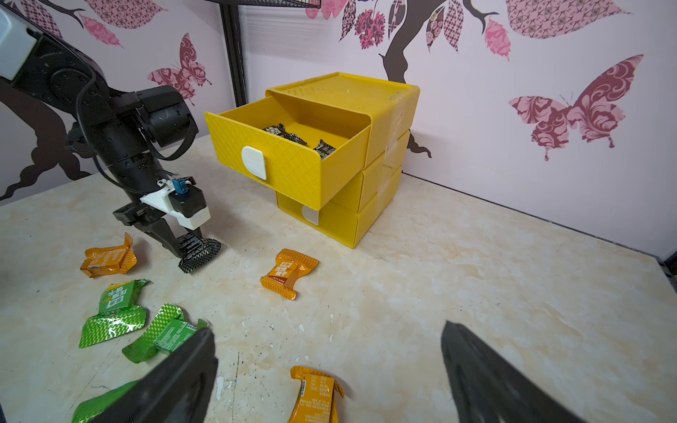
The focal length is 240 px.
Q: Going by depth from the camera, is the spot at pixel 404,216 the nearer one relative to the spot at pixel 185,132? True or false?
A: false
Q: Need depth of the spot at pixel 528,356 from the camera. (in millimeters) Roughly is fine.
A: 303 millimeters
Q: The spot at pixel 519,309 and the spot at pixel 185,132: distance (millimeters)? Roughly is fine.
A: 561 millimeters
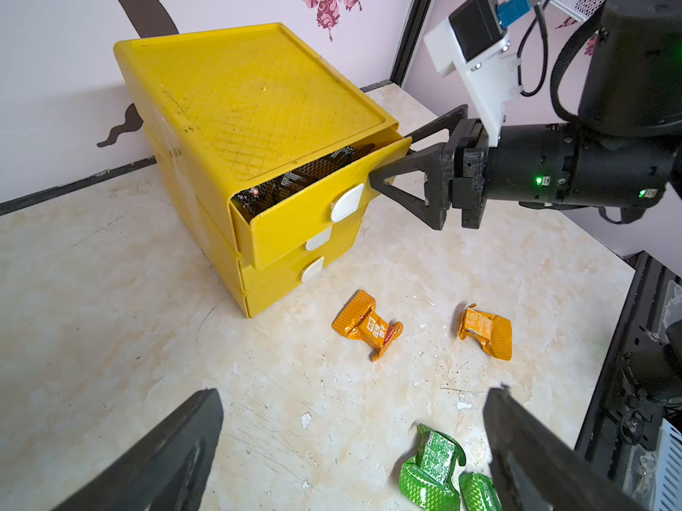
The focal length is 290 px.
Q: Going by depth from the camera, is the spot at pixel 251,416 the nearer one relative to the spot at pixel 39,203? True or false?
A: true
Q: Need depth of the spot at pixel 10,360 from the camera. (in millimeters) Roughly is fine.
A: 308 millimeters
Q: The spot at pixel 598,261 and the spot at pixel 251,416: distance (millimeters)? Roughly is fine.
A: 704 millimeters
